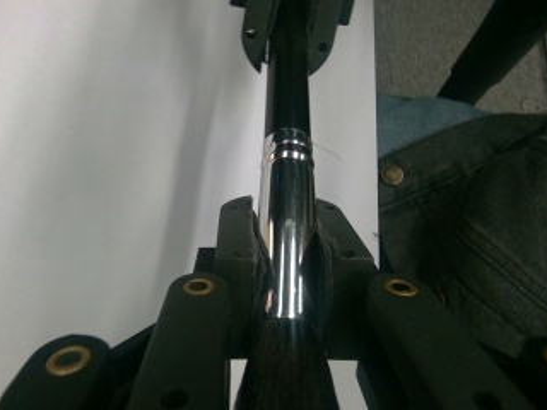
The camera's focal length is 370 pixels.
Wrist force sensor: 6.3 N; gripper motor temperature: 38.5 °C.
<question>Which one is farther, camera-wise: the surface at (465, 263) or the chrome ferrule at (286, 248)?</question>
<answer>the surface at (465, 263)</answer>
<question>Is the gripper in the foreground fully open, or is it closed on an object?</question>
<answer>The gripper is closed on an object.</answer>
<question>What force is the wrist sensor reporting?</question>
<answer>The wrist force sensor is reporting 6.3 N.</answer>
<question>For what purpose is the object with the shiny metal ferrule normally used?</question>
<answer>Applying makeup or paint</answer>
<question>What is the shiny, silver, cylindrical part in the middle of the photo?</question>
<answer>It is the metal ferrule of a brush.</answer>
